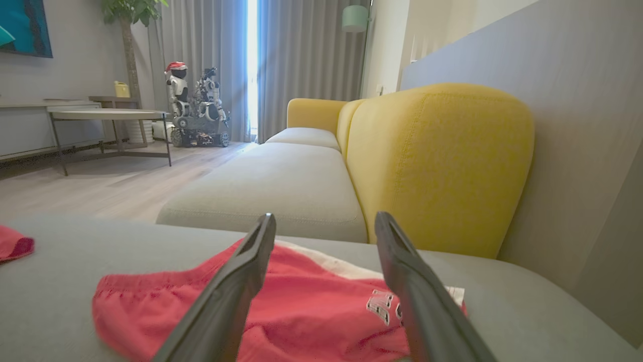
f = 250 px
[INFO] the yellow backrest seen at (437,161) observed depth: 0.517 metres.
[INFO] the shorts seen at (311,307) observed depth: 0.248 metres.
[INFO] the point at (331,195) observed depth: 0.753 metres.
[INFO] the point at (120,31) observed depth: 2.787 metres.
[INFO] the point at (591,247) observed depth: 0.406 metres.
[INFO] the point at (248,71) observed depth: 3.443 metres.
